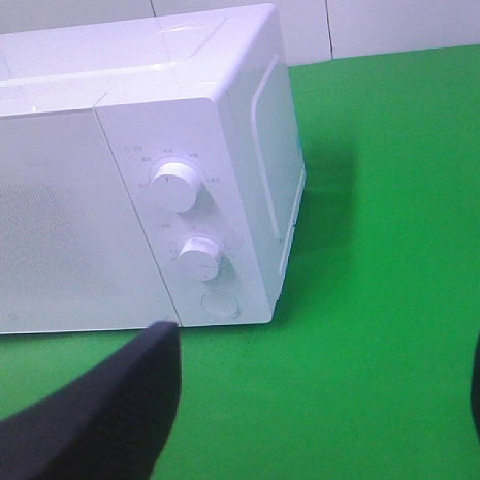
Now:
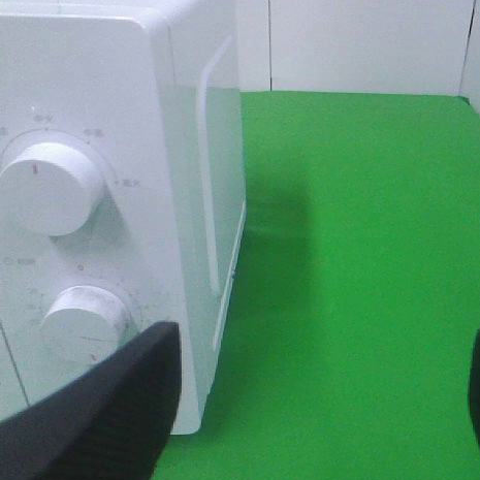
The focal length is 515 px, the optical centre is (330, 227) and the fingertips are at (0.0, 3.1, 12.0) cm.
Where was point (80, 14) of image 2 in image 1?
[179, 96]
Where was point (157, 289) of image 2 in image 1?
[236, 237]
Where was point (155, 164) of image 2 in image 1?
[225, 170]
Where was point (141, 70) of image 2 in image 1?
[213, 121]
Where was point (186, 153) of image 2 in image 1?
[244, 158]
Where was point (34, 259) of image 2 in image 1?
[170, 224]
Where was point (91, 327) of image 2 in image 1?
[203, 260]
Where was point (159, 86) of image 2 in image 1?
[224, 127]
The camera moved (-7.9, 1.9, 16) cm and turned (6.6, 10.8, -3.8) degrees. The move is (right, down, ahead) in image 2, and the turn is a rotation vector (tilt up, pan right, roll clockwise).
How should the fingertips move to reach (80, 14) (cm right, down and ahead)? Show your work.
In image 1: (179, 96)
Lens distortion: small
With the camera's turn undone = (179, 96) rotated by (-6.6, -10.8, 3.8) degrees = (79, 137)
Shift in y = 137 - 14 = 123 px
Pixels from centre = 137 - 227 = -90 px
Depth = (focal length * move down - pixels from centre * move ahead) / shift = (515 * 1.9 - (-90) * 16) / 123 = (978.5 - (-1440)) / 123 = 2418.5 / 123 = 19.7 cm
Right of the camera: about -9.5 cm
Down from the camera: about -8.0 cm
From the fingertips = (right, down, depth) - fingertips = (-9.5, -8.0, 19.7) - (0.0, 3.1, 12.0) = (-9.5, -11.1, 7.7) cm
Between the fingers? no
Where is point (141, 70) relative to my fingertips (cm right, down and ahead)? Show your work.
In image 1: (213, 121)
Lens distortion: small
With the camera's turn undone = (213, 121) rotated by (-6.6, -10.8, 3.8) degrees = (114, 166)
Shift in y = 166 - 70 = 96 px
Pixels from centre = 166 - 227 = -61 px
Depth = (focal length * move down - pixels from centre * move ahead) / shift = (515 * 1.9 - (-61) * 16) / 96 = (978.5 - (-976)) / 96 = 1954.5 / 96 = 20.4 cm
Right of the camera = (x - centre x) * depth / focal length = (141 - 330) * 20.4 / 515 = -7.5 cm
Down from the camera = (y - centre y) * depth / focal length = (70 - 227) * 20.4 / 515 = -6.2 cm
From the fingertips = (right, down, depth) - fingertips = (-7.5, -6.2, 20.4) - (0.0, 3.1, 12.0) = (-7.5, -9.3, 8.4) cm
Between the fingers? no
